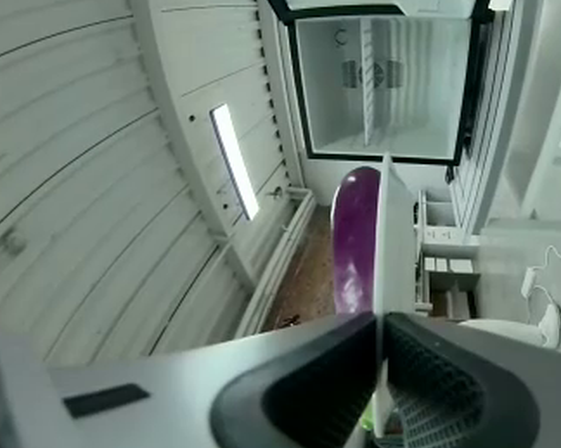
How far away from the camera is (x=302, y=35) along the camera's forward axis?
583mm

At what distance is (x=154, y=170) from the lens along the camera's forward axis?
89.49 inches

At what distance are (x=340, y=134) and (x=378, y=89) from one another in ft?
0.67

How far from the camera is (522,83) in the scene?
1.052ft

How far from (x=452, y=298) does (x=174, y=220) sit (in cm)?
310.3

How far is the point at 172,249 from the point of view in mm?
2565

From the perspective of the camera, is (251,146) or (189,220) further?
(251,146)

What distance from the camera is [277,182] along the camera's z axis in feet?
13.90

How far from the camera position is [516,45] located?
27.6 centimetres

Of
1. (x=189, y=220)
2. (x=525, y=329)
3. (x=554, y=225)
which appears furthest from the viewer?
(x=189, y=220)

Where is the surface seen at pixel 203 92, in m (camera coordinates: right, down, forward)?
(-0.827, -1.249, 2.535)

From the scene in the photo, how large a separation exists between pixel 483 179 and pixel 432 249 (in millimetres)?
2662

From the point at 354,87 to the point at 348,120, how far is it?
0.12 metres

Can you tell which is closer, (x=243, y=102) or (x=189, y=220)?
(x=189, y=220)

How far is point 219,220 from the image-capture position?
9.296 feet

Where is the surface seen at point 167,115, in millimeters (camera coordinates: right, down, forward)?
(-978, -850, 2151)

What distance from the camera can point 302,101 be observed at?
0.69 meters

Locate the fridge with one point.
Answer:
(374,85)
